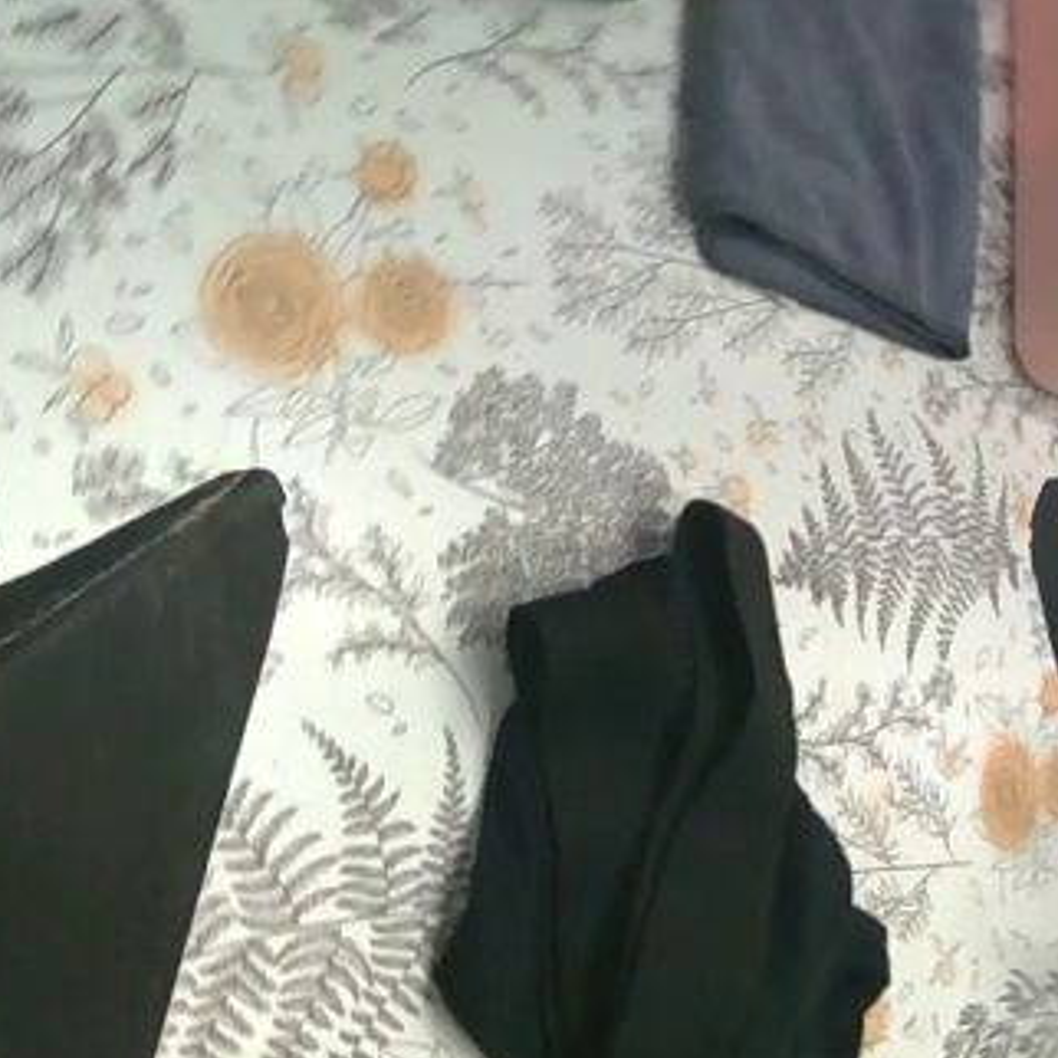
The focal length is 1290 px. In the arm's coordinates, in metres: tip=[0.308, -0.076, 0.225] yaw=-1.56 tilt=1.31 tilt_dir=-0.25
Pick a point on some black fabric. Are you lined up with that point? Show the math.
Black fabric: at (662, 961)
Going straight down, the gripper lands at: (35, 636)
Gap right in the image ~ 0.171 m
Gap up in the image ~ -0.077 m
Image right, in the arm's axes = (cos(yaw), sin(yaw)) = (cos(-1.56), sin(-1.56)) = (0.011, -1.000)
Image up, in the arm's axes = (-sin(yaw), cos(yaw)) = (1.000, 0.011)
Move = gap right * image right + gap up * image up = 0.171 * (0.011, -1.000) + (-0.077) * (1.000, 0.011) = (-0.075, -0.172) m
Goal = tip + move = (0.308, -0.076) + (-0.075, -0.172) = (0.233, -0.248) m
Length of the move = sqrt((-0.075)**2 + (-0.172)**2) = 0.188 m
Lined up (within 0.02 m)? 0.188 >= 0.02, so no
